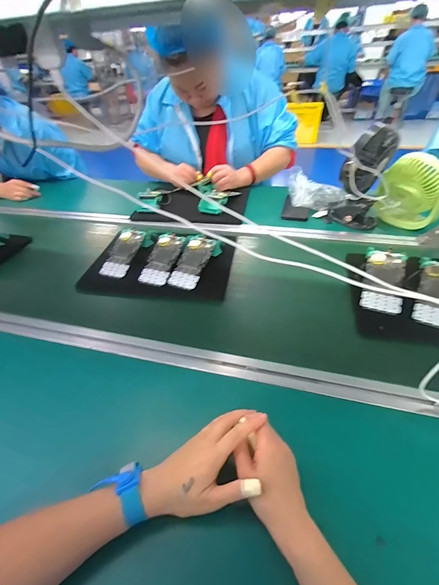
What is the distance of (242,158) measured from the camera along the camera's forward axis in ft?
3.31

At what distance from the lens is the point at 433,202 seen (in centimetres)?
68.5

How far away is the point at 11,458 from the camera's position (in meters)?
0.81

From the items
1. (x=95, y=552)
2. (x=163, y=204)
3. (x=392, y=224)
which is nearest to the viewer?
(x=95, y=552)

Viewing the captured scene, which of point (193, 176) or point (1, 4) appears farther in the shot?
point (193, 176)

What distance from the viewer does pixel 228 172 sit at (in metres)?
0.98

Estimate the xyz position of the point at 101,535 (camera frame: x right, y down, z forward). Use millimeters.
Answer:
(-127, 261, 302)

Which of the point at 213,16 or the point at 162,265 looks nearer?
the point at 162,265

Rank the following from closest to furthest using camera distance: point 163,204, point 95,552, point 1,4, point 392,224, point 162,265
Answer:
point 95,552
point 1,4
point 162,265
point 392,224
point 163,204

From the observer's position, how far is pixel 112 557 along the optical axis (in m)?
0.31

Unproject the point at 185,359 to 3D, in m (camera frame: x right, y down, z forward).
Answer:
(-0.061, 0.119, 0.504)

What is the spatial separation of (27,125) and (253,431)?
3.788 ft

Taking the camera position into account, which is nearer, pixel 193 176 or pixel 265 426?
pixel 265 426

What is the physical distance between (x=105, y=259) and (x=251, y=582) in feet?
2.13

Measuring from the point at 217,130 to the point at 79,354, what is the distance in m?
0.84

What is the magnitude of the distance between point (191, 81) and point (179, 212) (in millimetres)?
401

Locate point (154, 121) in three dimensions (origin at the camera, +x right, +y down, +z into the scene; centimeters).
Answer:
(-24.6, -65.0, 106.8)

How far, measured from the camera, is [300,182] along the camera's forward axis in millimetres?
837

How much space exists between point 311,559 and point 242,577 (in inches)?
3.10

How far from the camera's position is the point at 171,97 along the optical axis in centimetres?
100.6

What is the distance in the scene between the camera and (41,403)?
735 mm

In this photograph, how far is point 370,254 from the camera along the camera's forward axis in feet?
1.96

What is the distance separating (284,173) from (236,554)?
1077 millimetres
